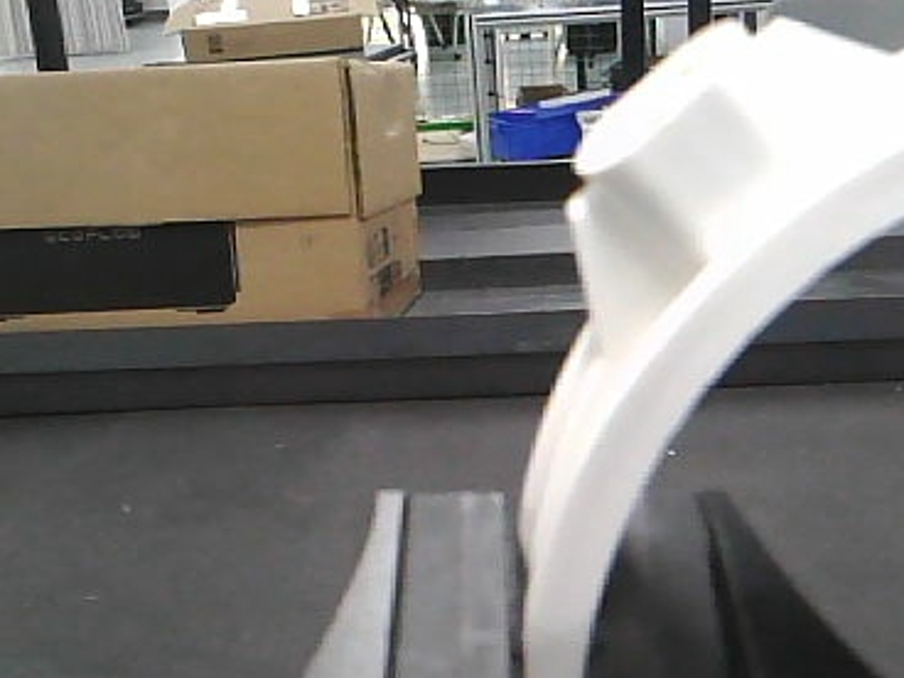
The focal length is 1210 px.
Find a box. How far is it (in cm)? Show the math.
Pixel: (237, 192)
Opposite edges: (110, 73), (124, 325)
Span in pixels = √((124 - 110)² + (325 - 73)²) = 252 px
True span ≈ 22.0 cm
Depth = focal length × true span / span in pixels = 1210 × 22.0 / 252 = 105.6 cm
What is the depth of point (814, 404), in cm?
98.3
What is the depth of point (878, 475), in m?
0.86
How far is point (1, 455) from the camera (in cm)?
100.0
